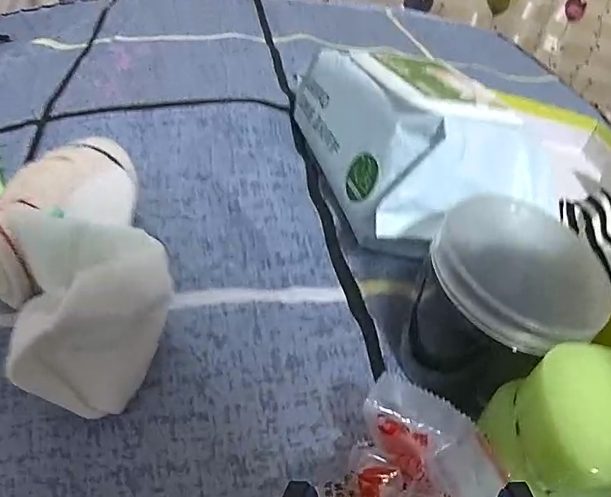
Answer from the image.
> Find the distance between the spot at pixel column 602, row 13 and the camera. [millimetres] Just the number.
720
> What's the depth of the dark jar located at column 454, row 344 in this frame in millimetres? Just the number.
165
> Quick one: depth of the green container located at column 576, row 417 in millimetres? Just the number.
115
